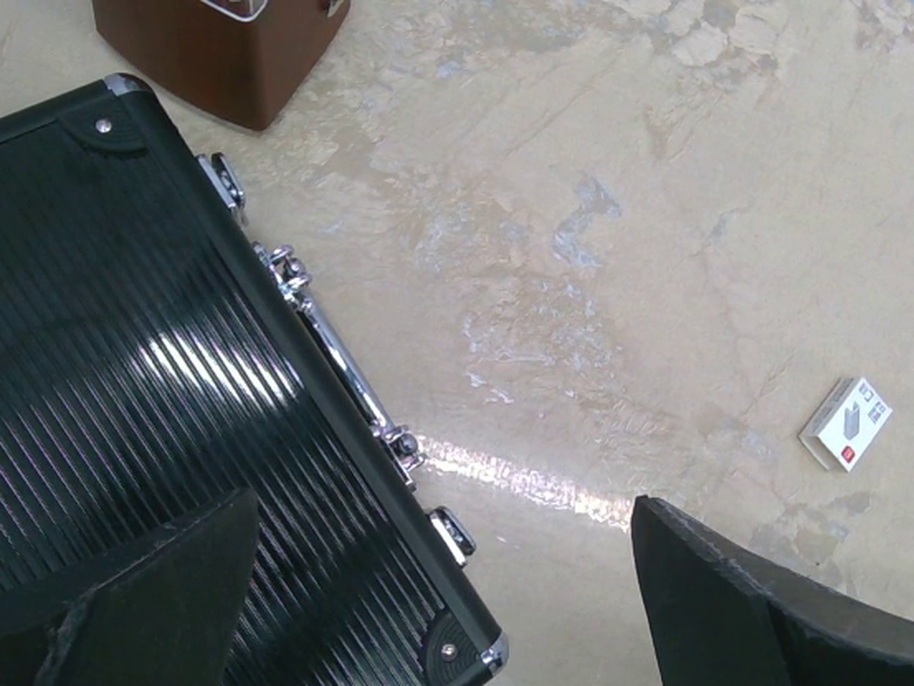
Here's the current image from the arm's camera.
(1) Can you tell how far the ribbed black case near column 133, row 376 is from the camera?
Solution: 0.244 meters.
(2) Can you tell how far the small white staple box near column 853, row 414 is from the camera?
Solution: 0.383 meters.
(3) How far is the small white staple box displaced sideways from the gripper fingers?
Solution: 0.233 meters right.
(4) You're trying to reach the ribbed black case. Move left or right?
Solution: Left.
